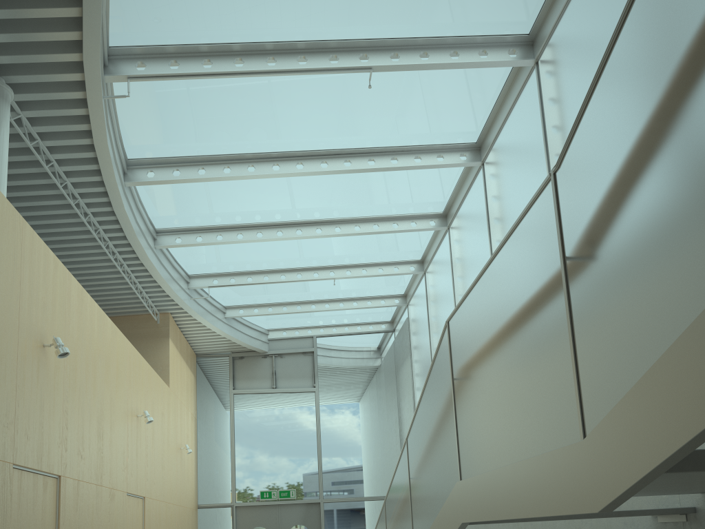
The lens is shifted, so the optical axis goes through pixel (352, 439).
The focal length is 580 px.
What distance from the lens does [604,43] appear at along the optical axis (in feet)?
15.2

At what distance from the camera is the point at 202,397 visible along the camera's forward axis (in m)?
13.6

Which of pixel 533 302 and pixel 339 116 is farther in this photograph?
pixel 339 116

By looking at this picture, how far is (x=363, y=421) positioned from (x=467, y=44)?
347 inches

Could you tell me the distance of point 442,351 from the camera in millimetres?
3800

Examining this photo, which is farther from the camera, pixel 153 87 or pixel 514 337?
pixel 153 87

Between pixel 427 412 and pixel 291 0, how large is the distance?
12.6ft

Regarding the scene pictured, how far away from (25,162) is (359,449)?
8961 millimetres

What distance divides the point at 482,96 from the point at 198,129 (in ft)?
10.5

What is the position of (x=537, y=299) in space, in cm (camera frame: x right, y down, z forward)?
(74, -56, 233)

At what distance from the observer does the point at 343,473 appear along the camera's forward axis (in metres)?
13.6

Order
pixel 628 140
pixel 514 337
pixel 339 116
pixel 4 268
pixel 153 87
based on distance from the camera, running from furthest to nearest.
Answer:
pixel 339 116, pixel 153 87, pixel 4 268, pixel 514 337, pixel 628 140

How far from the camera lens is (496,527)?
7409 millimetres

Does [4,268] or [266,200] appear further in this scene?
[266,200]

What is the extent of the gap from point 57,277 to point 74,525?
239 centimetres

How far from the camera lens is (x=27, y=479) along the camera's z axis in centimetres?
485

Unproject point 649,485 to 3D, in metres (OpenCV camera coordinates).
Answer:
(1.24, 0.19, 2.45)

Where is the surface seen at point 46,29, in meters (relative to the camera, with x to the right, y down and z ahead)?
(-2.37, -3.17, 4.52)

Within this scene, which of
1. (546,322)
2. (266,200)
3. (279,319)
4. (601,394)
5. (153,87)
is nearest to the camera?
(601,394)

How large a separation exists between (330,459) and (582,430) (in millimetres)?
11701

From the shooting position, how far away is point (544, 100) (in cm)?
571

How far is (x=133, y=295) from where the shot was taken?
385 inches

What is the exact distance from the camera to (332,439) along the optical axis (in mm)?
13687
